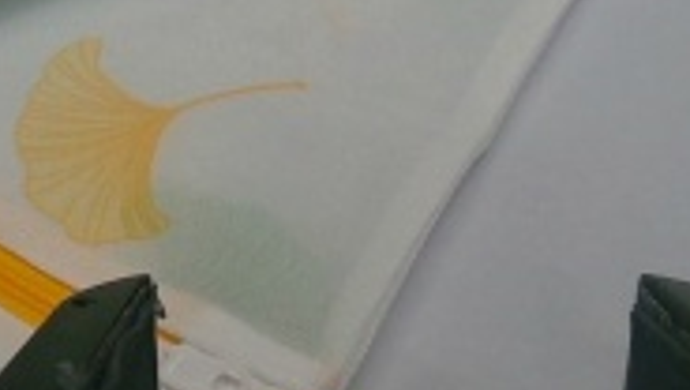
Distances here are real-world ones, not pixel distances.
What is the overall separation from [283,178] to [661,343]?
0.090 m

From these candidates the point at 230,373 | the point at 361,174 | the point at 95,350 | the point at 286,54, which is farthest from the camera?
the point at 286,54

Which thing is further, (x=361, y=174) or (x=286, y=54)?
(x=286, y=54)

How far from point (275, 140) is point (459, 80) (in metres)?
0.043

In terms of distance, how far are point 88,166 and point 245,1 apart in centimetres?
6.0

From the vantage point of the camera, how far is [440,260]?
153 millimetres

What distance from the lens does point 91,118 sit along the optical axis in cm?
17.6

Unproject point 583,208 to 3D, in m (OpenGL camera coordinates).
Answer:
(0.047, -0.003, -0.162)

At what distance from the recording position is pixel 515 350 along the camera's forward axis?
142 mm

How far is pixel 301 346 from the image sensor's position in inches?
5.53

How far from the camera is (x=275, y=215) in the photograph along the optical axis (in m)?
0.160

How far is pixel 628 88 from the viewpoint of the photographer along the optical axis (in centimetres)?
18.2

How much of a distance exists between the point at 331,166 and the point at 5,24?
0.299 ft

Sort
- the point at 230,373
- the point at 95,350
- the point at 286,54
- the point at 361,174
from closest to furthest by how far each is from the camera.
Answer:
the point at 95,350 → the point at 230,373 → the point at 361,174 → the point at 286,54

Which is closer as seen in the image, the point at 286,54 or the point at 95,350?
the point at 95,350

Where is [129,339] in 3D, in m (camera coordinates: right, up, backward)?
(-0.023, -0.015, -0.084)

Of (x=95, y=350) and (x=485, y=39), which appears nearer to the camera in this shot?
(x=95, y=350)

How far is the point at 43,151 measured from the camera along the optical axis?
170 mm

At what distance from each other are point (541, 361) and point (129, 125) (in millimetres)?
97

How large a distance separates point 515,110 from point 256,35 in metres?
0.062

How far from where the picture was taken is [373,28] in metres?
0.194

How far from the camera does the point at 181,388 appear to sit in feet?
0.440

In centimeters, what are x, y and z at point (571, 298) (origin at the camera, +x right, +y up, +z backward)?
(4.1, -1.9, -14.9)
